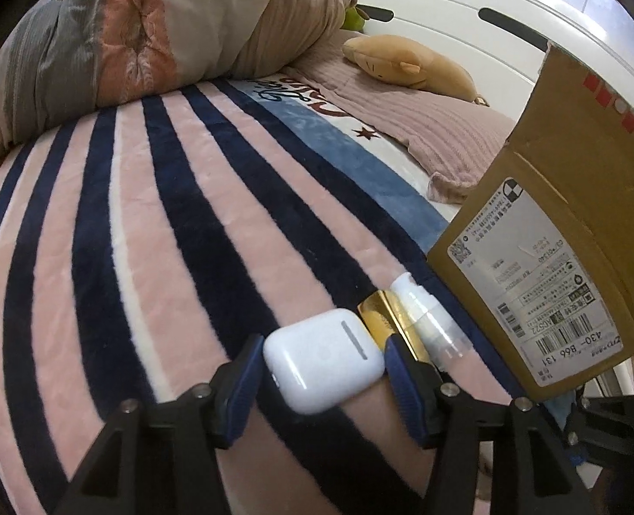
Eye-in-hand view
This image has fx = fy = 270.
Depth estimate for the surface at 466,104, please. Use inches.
12 inches
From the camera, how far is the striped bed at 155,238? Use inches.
5 inches
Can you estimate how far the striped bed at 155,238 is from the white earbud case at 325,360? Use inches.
5 inches
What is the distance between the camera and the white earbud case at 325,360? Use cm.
11 centimetres
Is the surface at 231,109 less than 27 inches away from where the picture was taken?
yes
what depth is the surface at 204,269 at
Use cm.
13 centimetres
